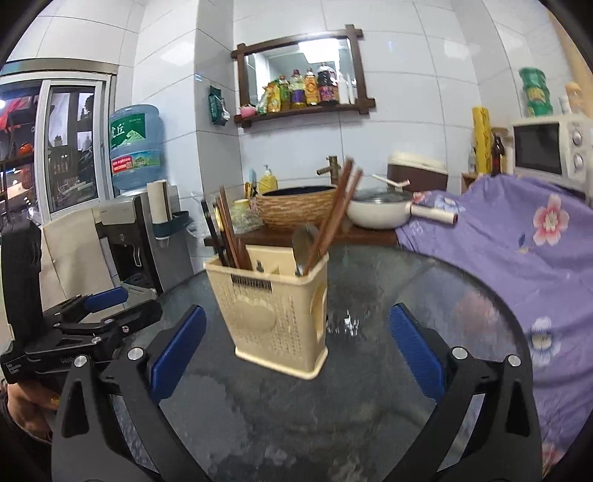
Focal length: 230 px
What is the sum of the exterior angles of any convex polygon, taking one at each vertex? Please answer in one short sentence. The exterior angles of any convex polygon sum to 360 degrees.
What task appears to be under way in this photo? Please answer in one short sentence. A hand-held gripper appears to be approaching a container of utensils on a dark table, possibly to handle one of them.
Camera-to-spot at (304, 245) range? Answer in a sentence. The z-distance from the camera to the spot at (304, 245) is 24.7 centimetres.
Find the real distance, not the image one, between the spot at (188, 106) and the spot at (304, 245). Answer in a sentence. Measured point to point, the spot at (188, 106) and the spot at (304, 245) are 98.5 centimetres apart.
Say whether the beige perforated utensil holder at (276, 312) is located less than 9 centimetres from the camera that shot this. no
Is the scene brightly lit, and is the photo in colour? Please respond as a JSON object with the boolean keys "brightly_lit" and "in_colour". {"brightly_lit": true, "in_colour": true}
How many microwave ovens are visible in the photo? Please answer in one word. One
Estimate how far the beige perforated utensil holder at (276, 312) lies from the spot at (274, 307) in the physical scene. Answer in a sentence. As the crow flies, the spot at (274, 307) to the beige perforated utensil holder at (276, 312) is 0.6 centimetres.
